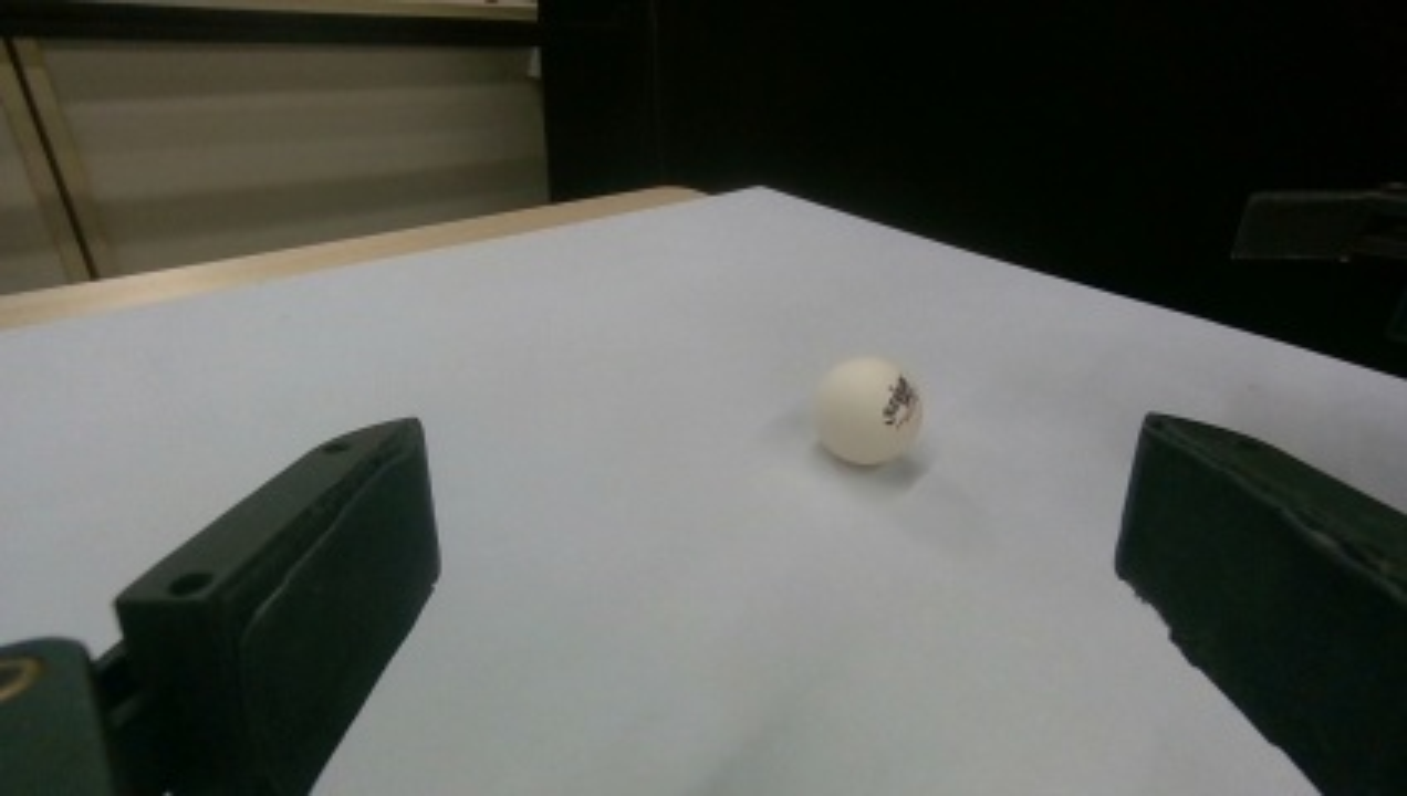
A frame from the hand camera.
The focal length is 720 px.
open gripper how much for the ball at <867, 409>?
3.7 cm
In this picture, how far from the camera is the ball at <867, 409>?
24.9 cm
